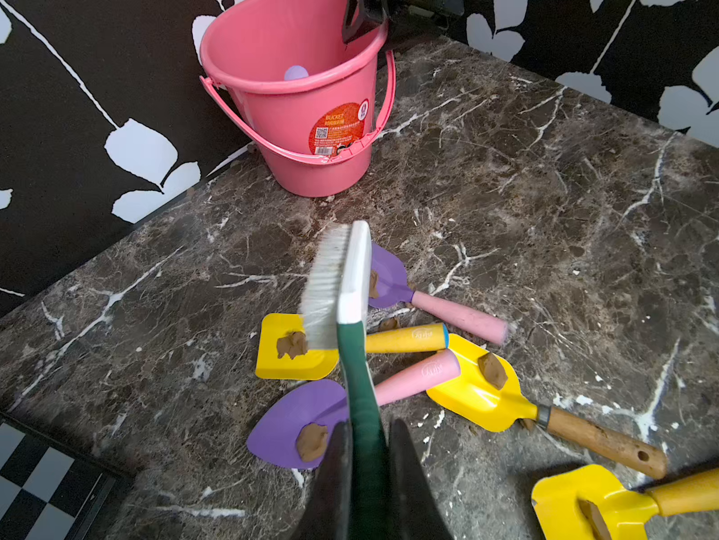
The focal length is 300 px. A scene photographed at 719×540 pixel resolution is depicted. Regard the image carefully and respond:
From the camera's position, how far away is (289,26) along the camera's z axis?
40.2 centimetres

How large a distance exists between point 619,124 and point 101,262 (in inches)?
31.65

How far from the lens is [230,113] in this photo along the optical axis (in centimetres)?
36.2

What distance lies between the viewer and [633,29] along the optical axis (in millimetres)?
476

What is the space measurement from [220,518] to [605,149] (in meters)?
0.650

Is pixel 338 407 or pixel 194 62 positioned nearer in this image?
pixel 338 407

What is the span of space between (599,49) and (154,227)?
79.3 cm

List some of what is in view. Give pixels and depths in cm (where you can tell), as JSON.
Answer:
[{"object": "label", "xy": [339, 128], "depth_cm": 34.5}, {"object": "desk", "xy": [593, 233], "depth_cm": 38.5}, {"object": "yellow trowel", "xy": [285, 370], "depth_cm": 32.4}, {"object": "bucket", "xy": [294, 107], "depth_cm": 31.0}, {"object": "brush", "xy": [353, 276]}]

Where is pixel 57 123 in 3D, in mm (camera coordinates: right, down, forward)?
(-355, -162, 356)

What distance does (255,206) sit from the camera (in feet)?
1.484

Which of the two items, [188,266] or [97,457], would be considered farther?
[188,266]

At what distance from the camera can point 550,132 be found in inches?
18.82

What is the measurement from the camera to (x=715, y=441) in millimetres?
274

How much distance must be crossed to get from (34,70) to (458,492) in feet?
1.902

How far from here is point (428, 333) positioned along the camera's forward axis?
302 mm

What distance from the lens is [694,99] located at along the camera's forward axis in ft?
1.554

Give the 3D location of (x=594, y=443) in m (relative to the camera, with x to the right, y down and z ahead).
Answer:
(0.198, 0.137, 0.256)

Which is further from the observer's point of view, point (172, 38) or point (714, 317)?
point (172, 38)
